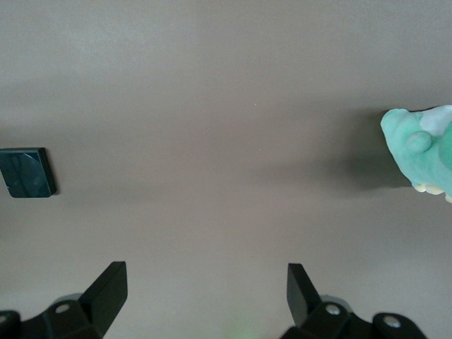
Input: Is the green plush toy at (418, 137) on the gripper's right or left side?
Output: right
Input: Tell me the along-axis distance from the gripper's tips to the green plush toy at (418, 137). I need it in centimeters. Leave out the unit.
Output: 16.4
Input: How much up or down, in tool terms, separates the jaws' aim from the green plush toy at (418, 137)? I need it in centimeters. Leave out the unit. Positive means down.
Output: -8.0
